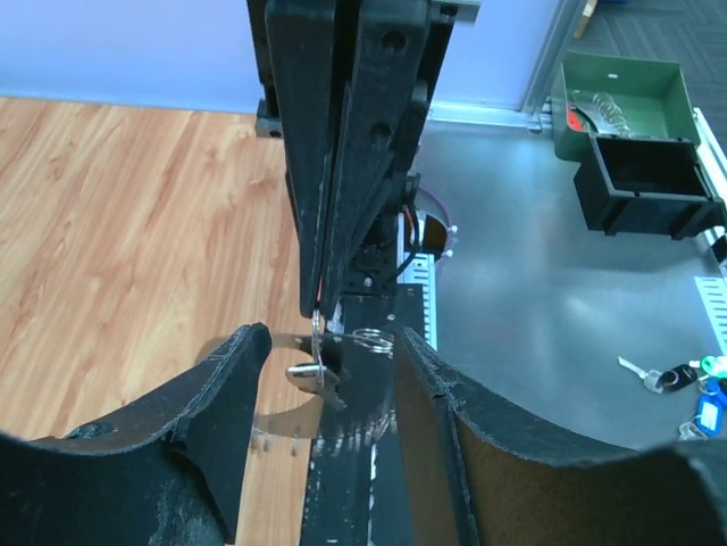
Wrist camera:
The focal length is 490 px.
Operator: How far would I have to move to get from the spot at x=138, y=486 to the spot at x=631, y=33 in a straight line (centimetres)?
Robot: Around 320.7 cm
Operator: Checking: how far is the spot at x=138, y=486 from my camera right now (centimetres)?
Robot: Around 5.3 cm
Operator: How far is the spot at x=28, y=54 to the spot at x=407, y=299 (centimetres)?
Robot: Around 76.9 cm
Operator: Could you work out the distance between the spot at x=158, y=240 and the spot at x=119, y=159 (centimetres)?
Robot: Around 18.1 cm
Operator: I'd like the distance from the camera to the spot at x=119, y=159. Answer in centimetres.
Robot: Around 72.0 cm
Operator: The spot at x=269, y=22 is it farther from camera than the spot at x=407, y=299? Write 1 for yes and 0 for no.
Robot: 0
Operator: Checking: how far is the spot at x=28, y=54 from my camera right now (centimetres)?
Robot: Around 79.6 cm
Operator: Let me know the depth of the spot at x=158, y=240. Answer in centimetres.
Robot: Around 63.7 cm
